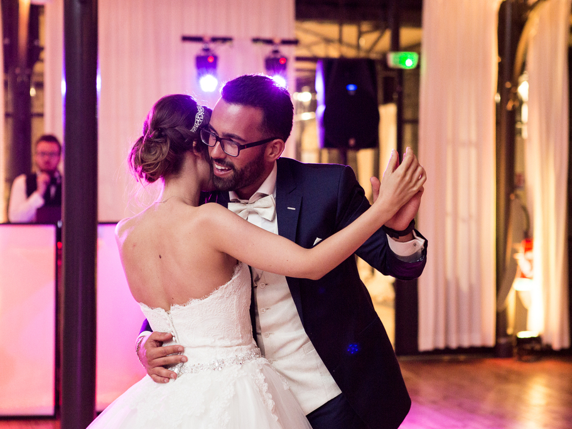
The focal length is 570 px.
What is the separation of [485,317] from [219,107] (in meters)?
4.30

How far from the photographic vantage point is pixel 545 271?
5.27 meters

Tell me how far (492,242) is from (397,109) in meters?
1.51

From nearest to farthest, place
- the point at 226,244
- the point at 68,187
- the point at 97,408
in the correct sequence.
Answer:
1. the point at 226,244
2. the point at 68,187
3. the point at 97,408

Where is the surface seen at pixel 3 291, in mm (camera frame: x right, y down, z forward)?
(-1715, 469, 3431)

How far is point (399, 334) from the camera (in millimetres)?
5282

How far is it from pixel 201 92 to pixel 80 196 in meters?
2.82

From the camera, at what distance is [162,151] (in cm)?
156

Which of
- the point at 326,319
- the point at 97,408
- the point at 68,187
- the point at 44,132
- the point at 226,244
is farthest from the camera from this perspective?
the point at 44,132

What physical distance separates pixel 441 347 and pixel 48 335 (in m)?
3.36

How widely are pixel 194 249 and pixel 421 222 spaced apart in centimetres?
393

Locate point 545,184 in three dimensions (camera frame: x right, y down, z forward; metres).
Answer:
(2.43, -0.28, 5.32)

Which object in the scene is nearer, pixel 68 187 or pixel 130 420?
pixel 130 420

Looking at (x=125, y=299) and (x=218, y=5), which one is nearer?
(x=125, y=299)

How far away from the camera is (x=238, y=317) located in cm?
159

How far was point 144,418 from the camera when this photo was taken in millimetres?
1469

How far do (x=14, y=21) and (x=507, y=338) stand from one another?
210 inches

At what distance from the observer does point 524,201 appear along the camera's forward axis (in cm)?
535

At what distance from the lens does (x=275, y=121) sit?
1757mm

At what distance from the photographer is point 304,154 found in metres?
5.47

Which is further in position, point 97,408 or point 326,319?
point 97,408

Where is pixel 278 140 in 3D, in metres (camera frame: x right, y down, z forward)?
(-0.02, -0.23, 1.78)

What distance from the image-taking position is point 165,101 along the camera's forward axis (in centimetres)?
162
